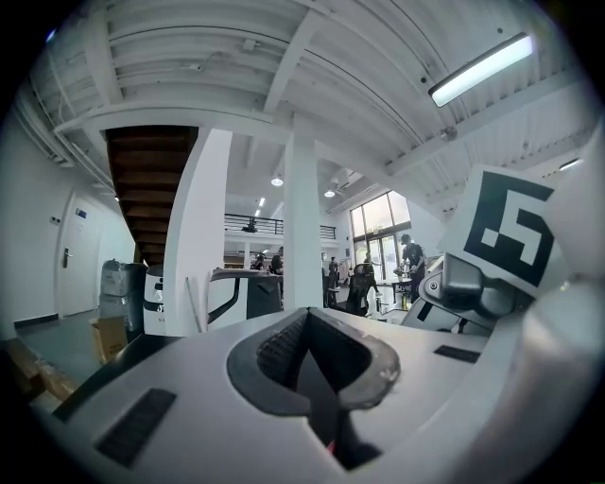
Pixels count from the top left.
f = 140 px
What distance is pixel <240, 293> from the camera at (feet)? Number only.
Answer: 3.8
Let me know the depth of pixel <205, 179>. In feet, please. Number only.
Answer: 4.2
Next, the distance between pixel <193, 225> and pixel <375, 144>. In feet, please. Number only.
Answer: 7.7
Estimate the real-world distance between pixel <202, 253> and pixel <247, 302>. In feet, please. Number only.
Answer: 3.0
